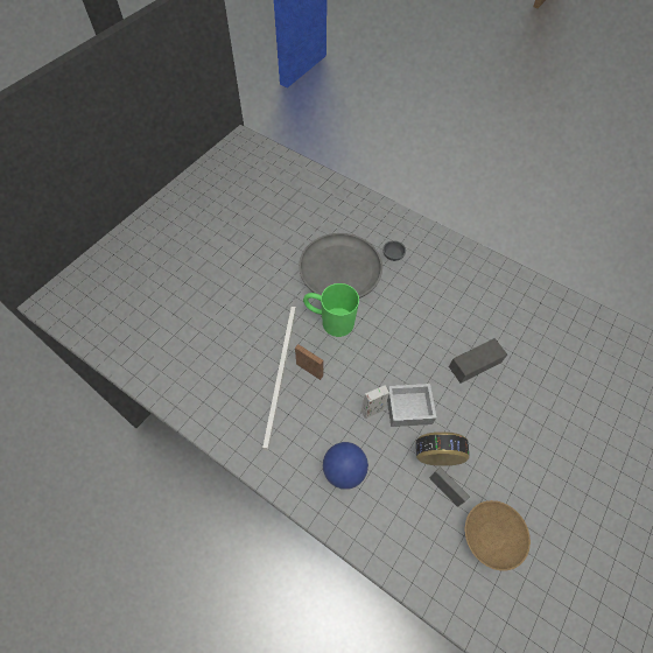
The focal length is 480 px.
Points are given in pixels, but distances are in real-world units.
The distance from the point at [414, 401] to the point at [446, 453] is 14.0 cm.
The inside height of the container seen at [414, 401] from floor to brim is 2.9 cm.
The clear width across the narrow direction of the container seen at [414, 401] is 5.4 cm.
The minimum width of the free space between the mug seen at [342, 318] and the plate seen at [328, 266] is 0.8 cm.
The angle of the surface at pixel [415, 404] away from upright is 90°.
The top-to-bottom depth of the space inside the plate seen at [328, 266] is 1.8 cm.
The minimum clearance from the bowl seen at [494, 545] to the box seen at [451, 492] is 1.6 cm.
